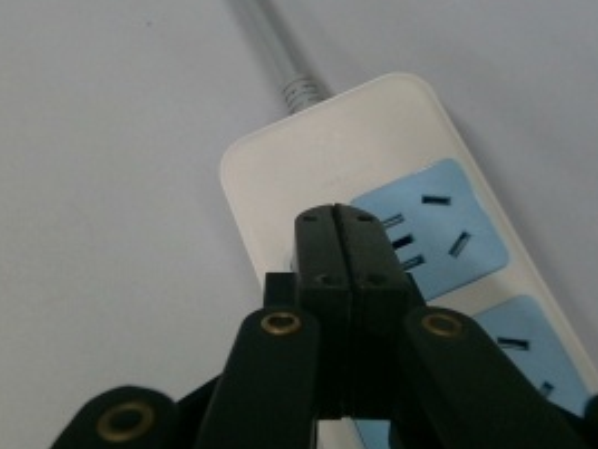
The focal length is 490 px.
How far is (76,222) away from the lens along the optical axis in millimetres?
179

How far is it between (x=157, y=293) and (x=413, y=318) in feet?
0.39

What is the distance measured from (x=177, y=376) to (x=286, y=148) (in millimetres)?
83

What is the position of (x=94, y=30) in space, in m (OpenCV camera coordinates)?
(-0.087, -0.083, 0.200)

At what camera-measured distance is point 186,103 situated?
185 millimetres

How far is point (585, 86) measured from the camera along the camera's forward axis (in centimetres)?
16.5

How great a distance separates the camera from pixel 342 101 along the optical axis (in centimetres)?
14.7

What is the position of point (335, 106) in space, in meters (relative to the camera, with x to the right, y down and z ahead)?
(0.011, -0.036, 0.147)

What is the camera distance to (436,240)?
0.13 meters

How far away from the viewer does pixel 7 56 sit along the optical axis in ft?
0.67

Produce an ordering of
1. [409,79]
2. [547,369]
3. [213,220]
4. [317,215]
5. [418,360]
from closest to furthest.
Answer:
[418,360]
[317,215]
[547,369]
[409,79]
[213,220]

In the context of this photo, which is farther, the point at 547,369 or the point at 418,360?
the point at 547,369

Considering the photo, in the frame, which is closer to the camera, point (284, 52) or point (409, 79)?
point (409, 79)

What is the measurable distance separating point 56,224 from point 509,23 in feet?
0.60

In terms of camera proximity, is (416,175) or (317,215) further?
(416,175)

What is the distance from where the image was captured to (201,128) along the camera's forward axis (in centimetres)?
18.2

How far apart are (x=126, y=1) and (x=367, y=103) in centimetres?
12.5

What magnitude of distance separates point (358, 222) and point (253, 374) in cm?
4.3

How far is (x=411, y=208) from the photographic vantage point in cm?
13.5

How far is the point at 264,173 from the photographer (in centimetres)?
14.4

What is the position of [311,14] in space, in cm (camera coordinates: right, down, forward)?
(0.5, -8.2, 18.8)

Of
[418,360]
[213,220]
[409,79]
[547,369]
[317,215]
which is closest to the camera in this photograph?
[418,360]

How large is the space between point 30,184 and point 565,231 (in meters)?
0.19
